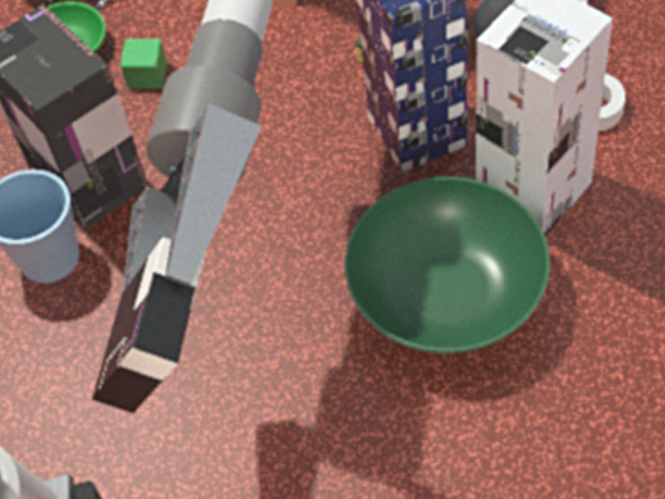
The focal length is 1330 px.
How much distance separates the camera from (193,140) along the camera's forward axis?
2.840ft

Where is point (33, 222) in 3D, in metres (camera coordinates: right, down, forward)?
(-0.257, -0.024, 1.178)

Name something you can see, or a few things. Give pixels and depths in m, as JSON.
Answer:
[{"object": "box", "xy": [145, 334], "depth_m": 0.801}]

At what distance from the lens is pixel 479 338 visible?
1084mm

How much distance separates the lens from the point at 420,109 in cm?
113.6

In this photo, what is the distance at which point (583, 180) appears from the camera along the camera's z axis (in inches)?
45.42

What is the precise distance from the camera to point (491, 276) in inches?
44.38

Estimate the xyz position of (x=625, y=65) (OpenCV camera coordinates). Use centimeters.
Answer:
(28.0, -17.6, 124.7)

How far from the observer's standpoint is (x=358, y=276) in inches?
43.63

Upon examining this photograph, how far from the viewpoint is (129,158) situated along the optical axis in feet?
3.840

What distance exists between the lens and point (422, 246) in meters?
1.148
